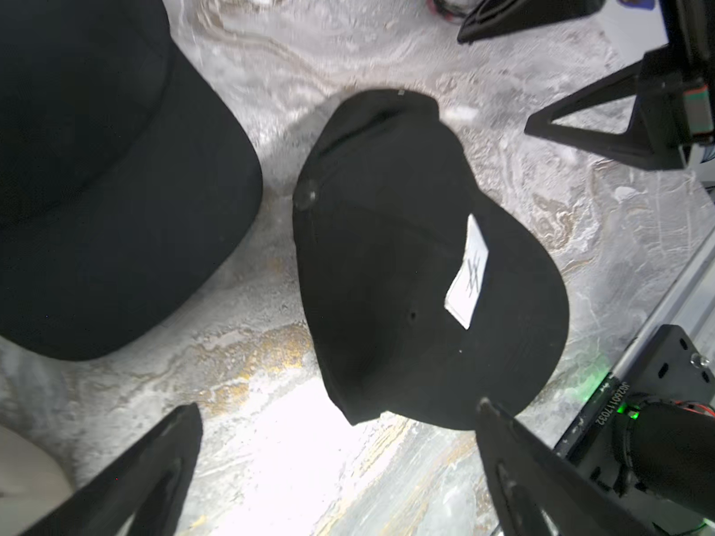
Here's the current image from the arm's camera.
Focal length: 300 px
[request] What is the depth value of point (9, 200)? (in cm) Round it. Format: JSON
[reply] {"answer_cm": 13}
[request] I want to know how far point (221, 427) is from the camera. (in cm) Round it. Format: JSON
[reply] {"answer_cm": 18}
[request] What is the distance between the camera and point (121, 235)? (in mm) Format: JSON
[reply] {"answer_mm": 160}
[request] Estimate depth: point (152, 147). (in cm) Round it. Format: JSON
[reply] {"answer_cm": 17}
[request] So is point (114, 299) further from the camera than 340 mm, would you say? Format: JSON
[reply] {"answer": false}
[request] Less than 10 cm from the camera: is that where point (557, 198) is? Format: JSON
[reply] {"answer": false}
